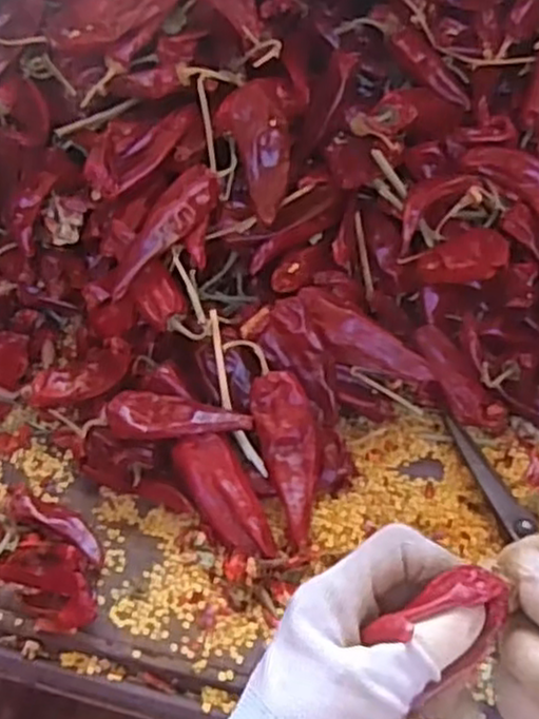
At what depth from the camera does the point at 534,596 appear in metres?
0.295

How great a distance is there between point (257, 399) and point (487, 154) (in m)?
0.217

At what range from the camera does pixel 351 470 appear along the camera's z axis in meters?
0.440

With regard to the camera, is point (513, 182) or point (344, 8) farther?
point (344, 8)

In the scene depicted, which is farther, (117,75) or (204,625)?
(117,75)

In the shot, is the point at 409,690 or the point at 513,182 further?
the point at 513,182

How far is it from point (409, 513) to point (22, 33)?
40.7cm

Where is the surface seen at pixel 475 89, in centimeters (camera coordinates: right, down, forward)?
(13.9, -18.3, 50.9)

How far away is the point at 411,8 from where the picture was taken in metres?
0.489

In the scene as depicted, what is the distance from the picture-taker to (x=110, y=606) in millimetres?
394

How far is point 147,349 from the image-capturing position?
18.43 inches

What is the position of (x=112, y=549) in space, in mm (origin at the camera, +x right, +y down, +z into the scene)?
(-87, 105, 419)

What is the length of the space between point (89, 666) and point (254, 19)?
0.385 metres

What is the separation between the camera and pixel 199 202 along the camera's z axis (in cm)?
44.6

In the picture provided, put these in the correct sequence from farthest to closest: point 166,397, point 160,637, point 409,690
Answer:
1. point 166,397
2. point 160,637
3. point 409,690

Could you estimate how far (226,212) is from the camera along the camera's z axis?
0.467 meters

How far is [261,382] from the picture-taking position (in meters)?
0.439

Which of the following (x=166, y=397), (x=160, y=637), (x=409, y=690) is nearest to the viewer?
(x=409, y=690)

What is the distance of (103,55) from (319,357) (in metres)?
0.244

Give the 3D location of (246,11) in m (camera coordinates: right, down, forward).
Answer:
(-0.015, -0.219, 0.466)

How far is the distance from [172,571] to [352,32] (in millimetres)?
377

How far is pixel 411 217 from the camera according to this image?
452 mm

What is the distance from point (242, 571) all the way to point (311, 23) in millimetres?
359
